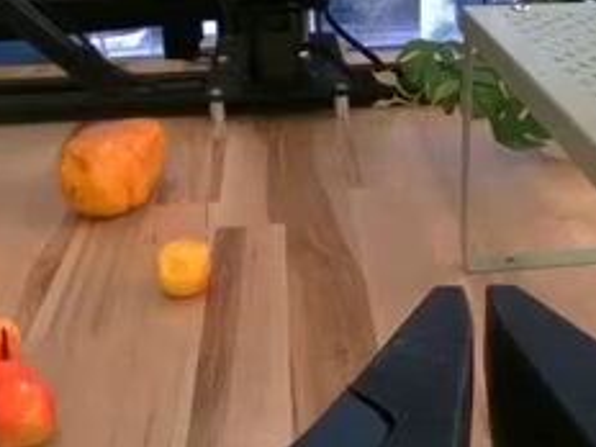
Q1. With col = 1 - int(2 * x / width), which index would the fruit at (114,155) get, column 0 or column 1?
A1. Column 1

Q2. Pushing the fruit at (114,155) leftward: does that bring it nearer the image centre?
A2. No

